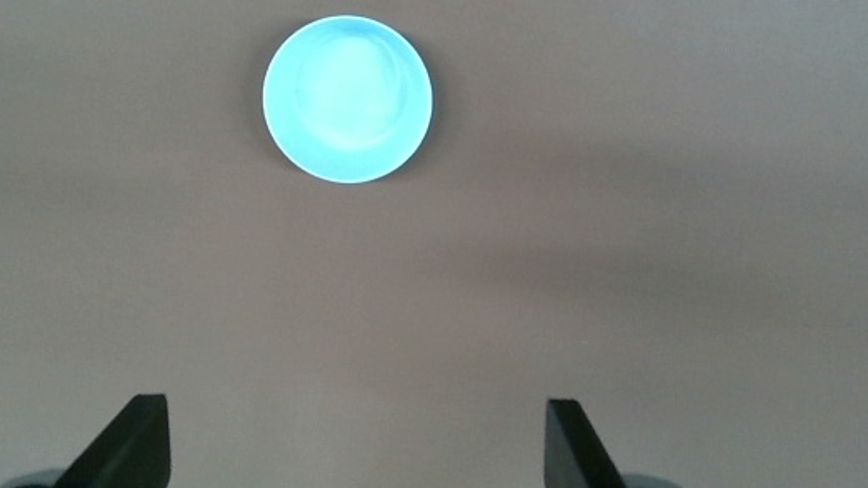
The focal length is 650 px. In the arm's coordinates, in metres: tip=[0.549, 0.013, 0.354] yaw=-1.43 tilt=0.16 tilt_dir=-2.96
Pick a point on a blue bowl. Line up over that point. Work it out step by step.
Blue bowl: pixel (347, 85)
Going straight down, the gripper lands at: (383, 133)
Offset right in the picture ≈ -0.027 m
Offset up in the picture ≈ 0.037 m
Picture right, in the arm's axes = (cos(yaw), sin(yaw)) = (cos(-1.43), sin(-1.43)) = (0.140, -0.990)
Picture up, in the arm's axes = (-sin(yaw), cos(yaw)) = (0.990, 0.140)
Move = offset right × picture right + offset up × picture up = -0.027 × (0.140, -0.990) + 0.037 × (0.990, 0.140) = (0.033, 0.032) m
Target = tip + move = (0.549, 0.013) + (0.033, 0.032) = (0.582, 0.045) m
Distance to move = √(0.033² + 0.032²) = 0.046 m
Lined up already (within 0.02 m)? 0.046 ≥ 0.02, so no
